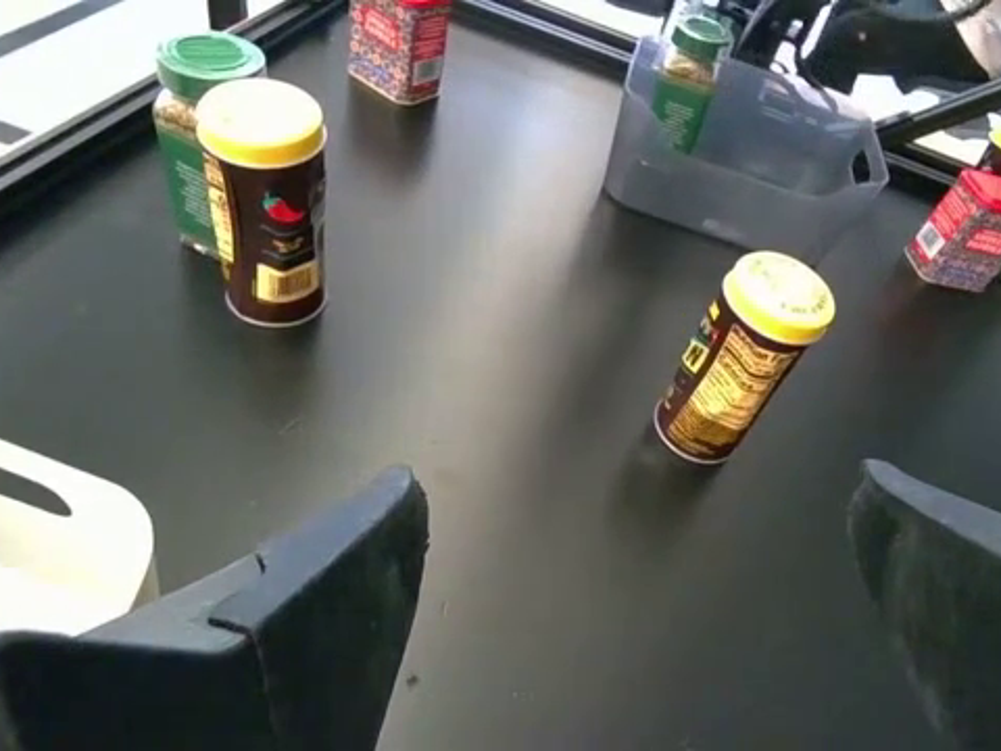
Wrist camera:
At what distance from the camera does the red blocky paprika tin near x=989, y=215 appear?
Depth: 0.590 m.
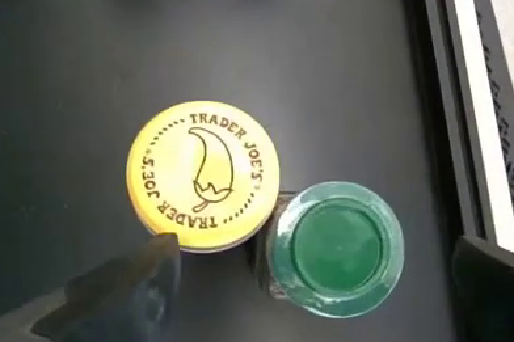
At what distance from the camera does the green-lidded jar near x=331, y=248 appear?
Depth: 0.125 m.
